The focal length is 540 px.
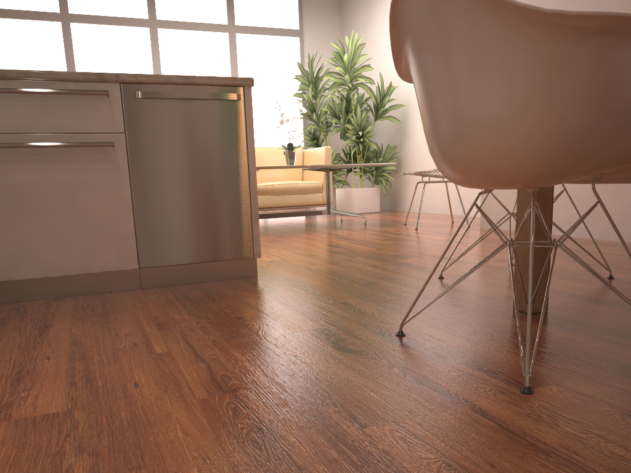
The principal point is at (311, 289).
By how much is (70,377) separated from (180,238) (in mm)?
1176

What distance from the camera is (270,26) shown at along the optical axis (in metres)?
7.44

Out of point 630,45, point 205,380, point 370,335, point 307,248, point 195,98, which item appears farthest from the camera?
point 307,248

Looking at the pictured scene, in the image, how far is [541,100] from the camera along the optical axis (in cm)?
107

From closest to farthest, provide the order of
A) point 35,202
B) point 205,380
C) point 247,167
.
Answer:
1. point 205,380
2. point 35,202
3. point 247,167

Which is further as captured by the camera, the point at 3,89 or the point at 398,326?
the point at 3,89

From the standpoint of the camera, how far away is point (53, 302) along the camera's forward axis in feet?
7.21

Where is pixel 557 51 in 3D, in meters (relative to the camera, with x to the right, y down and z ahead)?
(0.46, -0.45, 1.02)

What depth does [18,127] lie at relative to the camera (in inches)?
83.0

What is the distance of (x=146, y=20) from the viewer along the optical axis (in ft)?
22.4

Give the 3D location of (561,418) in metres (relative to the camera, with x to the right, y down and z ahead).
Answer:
(0.46, 0.24, 1.00)

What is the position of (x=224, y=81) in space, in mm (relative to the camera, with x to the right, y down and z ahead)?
(-377, -903, 2364)

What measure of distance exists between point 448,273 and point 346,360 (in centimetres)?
128

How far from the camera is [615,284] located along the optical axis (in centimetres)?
212

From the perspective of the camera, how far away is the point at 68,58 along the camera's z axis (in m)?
6.58

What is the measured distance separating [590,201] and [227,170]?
2.40 meters

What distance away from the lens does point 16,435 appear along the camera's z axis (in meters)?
1.02

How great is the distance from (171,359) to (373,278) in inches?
48.6

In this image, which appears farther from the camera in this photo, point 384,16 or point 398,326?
point 384,16

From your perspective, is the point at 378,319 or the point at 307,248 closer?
the point at 378,319

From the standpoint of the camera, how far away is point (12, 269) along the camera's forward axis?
2.18 m

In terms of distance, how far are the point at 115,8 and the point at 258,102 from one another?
81.6 inches

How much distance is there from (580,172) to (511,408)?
0.53 m
